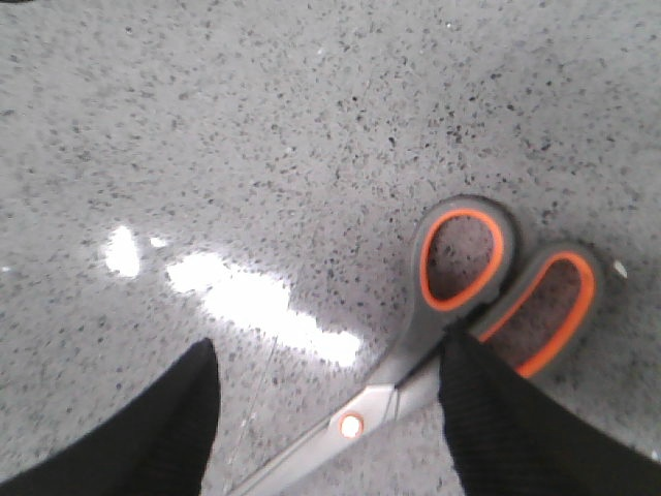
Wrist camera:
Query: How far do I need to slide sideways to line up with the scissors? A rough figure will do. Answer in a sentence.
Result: Lining my fingers up with the scissors takes a sideways move of 29 millimetres to the right.
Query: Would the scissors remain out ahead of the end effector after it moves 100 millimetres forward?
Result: no
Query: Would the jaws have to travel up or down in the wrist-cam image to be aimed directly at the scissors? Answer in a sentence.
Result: Per the wrist feed, pointing the jaws at the scissors needs a move down.
